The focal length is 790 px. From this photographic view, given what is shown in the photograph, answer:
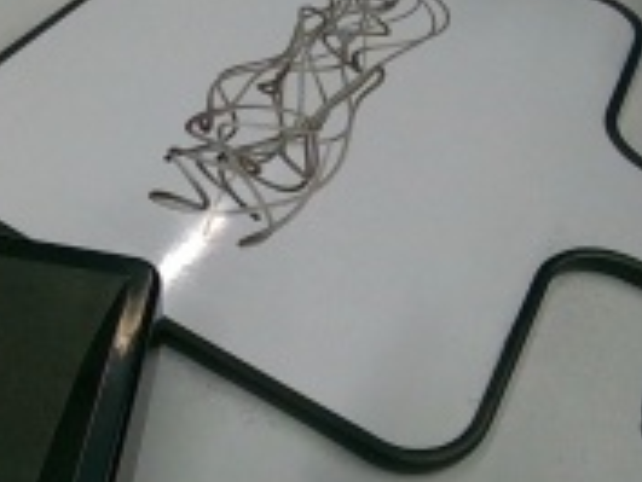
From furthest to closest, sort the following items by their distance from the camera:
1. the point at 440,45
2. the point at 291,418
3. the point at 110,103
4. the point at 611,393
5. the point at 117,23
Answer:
the point at 440,45
the point at 117,23
the point at 110,103
the point at 611,393
the point at 291,418

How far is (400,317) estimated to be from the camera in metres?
0.189

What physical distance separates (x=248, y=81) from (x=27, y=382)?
12.9 cm

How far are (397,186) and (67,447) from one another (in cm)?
12.0

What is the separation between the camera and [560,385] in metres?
0.189

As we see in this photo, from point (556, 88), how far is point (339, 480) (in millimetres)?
151

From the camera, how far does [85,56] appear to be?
22.9cm

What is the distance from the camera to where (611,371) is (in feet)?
0.638

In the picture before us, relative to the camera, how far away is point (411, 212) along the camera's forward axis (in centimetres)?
21.1

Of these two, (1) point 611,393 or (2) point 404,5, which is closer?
(1) point 611,393

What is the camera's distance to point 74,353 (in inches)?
5.38

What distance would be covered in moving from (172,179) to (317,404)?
2.84 inches

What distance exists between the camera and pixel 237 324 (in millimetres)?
178

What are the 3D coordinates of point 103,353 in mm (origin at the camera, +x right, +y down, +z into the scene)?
(-39, 20, 138)

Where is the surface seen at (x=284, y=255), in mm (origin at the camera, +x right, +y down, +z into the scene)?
(-10, 4, 194)

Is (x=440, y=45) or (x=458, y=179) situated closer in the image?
(x=458, y=179)

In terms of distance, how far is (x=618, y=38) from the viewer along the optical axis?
0.283m

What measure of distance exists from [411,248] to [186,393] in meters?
0.069

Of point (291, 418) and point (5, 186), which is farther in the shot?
point (5, 186)

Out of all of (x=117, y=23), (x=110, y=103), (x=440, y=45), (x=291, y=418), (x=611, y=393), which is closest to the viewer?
(x=291, y=418)

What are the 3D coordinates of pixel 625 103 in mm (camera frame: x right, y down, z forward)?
(94, -43, 265)

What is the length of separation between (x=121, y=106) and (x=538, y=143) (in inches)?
4.73

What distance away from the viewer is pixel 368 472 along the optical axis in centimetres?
16.5
